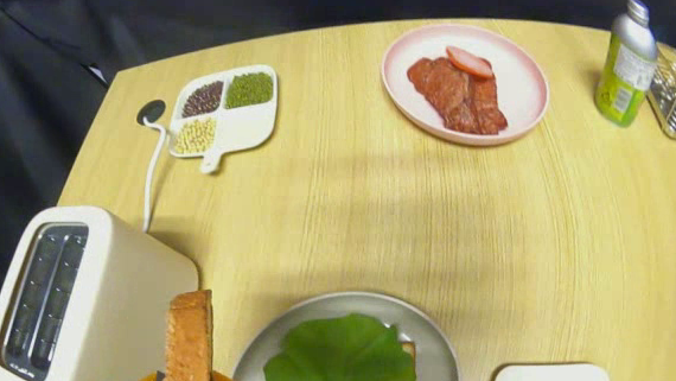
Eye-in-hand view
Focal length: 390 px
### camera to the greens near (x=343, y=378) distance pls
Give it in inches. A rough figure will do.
Around 11 in

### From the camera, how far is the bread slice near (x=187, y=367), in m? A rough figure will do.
Around 0.10 m

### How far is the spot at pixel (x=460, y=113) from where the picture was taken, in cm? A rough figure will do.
Around 40 cm

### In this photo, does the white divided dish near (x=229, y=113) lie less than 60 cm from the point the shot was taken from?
Yes

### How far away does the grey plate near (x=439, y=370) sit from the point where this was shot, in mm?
Around 283 mm

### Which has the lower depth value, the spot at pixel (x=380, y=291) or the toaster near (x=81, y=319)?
The toaster near (x=81, y=319)

